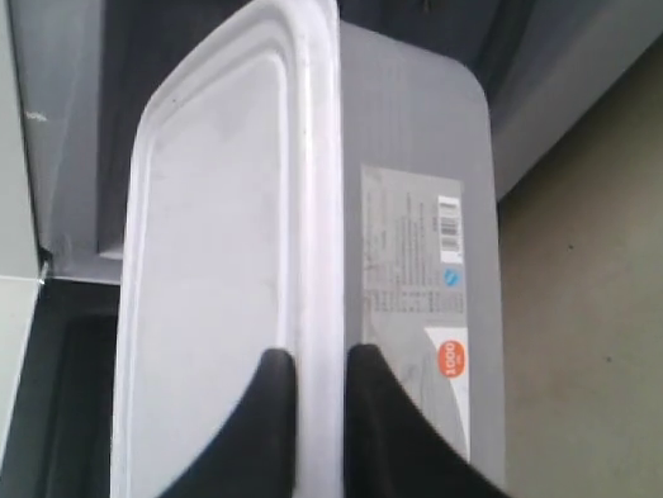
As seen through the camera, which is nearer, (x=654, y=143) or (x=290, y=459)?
(x=290, y=459)

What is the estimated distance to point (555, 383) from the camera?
31.3 cm

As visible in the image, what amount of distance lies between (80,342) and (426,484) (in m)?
0.32

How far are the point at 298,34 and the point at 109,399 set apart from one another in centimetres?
27.9

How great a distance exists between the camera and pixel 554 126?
303mm

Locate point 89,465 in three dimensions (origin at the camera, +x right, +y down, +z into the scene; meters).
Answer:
(-0.125, 0.112, 0.327)

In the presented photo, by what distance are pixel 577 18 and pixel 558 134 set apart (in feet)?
0.23

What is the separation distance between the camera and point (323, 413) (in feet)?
0.35

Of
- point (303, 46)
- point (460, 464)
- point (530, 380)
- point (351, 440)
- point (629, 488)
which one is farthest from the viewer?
point (530, 380)

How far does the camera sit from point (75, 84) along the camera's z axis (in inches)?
10.06

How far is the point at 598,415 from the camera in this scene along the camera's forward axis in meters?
0.28

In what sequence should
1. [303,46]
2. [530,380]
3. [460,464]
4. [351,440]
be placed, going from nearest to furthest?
[460,464] < [351,440] < [303,46] < [530,380]

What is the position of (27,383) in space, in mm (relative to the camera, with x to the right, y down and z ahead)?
(-161, 71, 333)

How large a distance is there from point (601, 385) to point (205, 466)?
0.25 m

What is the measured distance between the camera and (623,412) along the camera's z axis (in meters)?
0.27

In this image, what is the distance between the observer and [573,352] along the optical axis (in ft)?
0.99

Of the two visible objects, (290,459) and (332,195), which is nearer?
(290,459)

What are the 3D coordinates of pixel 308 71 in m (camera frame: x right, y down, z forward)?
(-0.005, -0.036, 0.124)

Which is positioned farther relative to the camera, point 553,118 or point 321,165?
point 553,118

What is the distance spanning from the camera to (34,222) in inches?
13.06

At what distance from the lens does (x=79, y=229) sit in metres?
0.34

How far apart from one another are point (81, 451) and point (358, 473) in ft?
0.91
